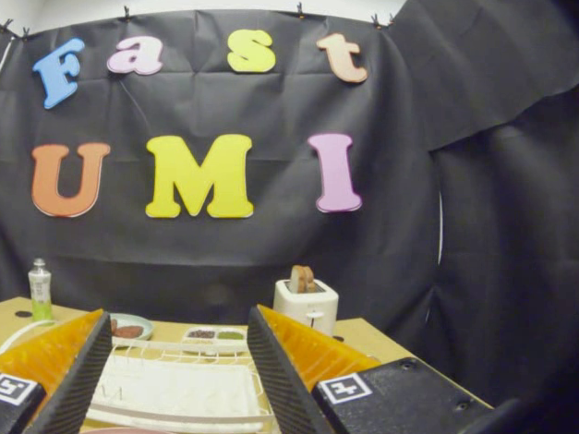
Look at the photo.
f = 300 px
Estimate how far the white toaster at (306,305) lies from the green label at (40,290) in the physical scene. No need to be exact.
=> 25 inches
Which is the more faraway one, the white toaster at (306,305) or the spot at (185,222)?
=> the spot at (185,222)
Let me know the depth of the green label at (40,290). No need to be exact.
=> 20 inches
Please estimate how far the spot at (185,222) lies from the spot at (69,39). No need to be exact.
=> 42 inches
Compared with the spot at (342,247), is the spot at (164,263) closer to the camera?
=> yes
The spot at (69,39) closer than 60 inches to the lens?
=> yes
